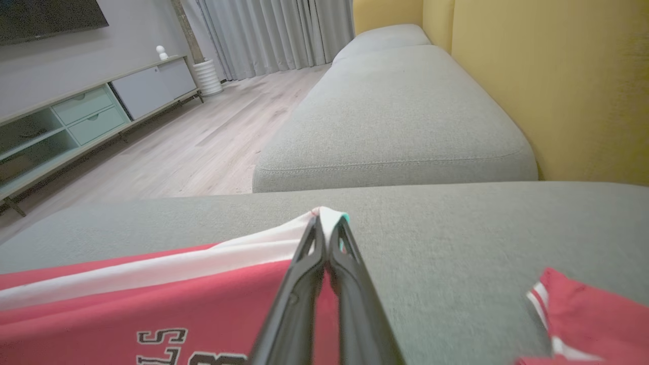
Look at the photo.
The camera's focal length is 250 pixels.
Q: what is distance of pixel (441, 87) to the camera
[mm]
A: roughly 625 mm
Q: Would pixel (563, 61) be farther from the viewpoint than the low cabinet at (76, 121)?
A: no
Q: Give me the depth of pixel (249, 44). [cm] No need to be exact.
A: roughly 335 cm
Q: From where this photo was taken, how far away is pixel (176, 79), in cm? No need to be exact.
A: roughly 245 cm
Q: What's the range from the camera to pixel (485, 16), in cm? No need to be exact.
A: roughly 71 cm
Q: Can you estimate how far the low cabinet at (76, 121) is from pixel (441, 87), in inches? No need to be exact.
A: roughly 89 in
